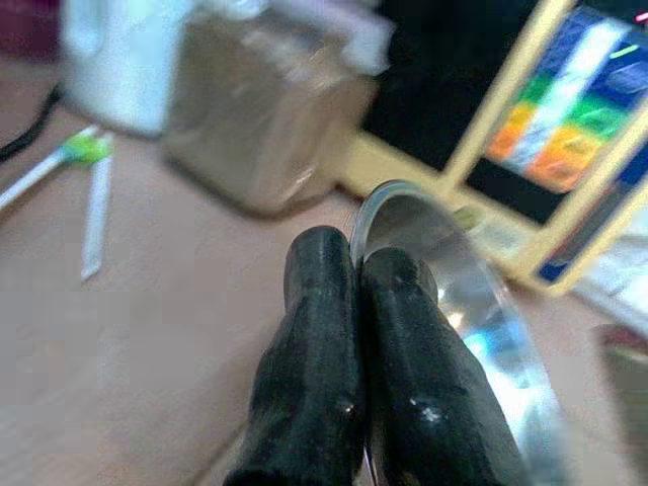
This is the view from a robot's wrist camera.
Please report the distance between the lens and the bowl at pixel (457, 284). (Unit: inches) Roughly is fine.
roughly 8 in
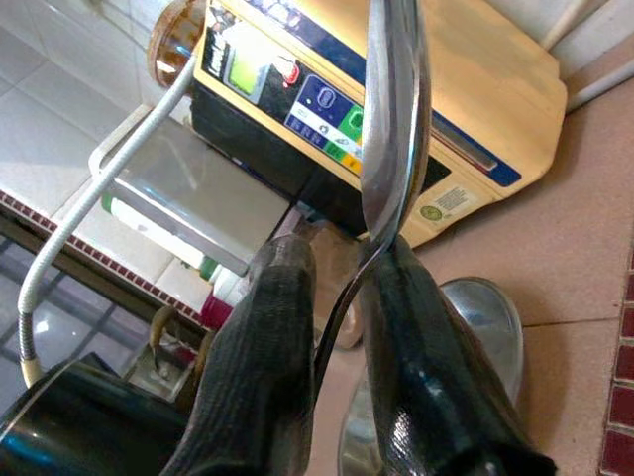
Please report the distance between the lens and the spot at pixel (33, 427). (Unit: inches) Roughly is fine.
roughly 14 in
